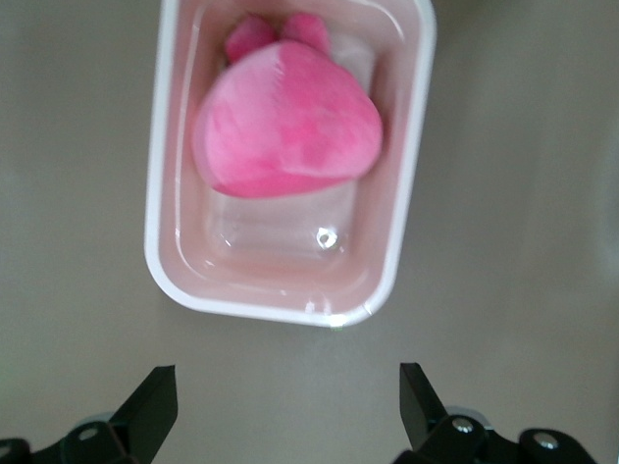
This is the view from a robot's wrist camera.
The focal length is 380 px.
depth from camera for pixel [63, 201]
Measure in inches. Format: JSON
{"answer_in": 18.9}
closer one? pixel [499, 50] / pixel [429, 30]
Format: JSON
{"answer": "pixel [429, 30]"}
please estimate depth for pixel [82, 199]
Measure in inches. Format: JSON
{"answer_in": 18.9}
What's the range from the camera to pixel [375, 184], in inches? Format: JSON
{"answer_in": 16.7}
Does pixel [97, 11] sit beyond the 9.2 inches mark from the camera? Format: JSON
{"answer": true}
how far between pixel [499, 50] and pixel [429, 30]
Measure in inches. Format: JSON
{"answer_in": 7.6}
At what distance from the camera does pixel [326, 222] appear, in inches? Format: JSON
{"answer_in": 18.8}
